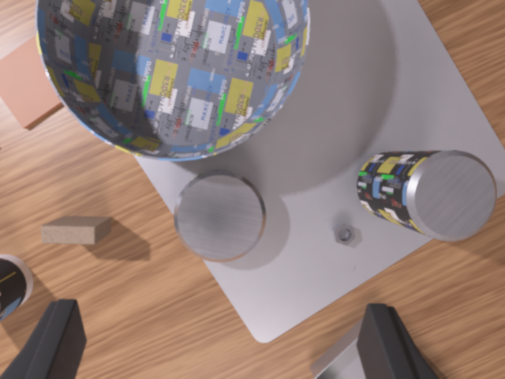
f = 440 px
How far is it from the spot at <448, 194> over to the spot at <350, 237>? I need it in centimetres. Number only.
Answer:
12.8
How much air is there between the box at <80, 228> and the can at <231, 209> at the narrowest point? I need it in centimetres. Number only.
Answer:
6.4
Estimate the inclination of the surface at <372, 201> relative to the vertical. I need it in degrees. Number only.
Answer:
0
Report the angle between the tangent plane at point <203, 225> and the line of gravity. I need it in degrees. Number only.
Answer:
90
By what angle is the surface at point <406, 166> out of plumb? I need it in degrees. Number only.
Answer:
0
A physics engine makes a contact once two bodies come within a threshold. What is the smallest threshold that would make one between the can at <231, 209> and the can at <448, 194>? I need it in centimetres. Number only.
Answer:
9.3
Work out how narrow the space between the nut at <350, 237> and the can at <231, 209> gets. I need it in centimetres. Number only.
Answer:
6.9
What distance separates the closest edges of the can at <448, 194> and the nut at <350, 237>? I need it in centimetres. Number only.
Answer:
2.1
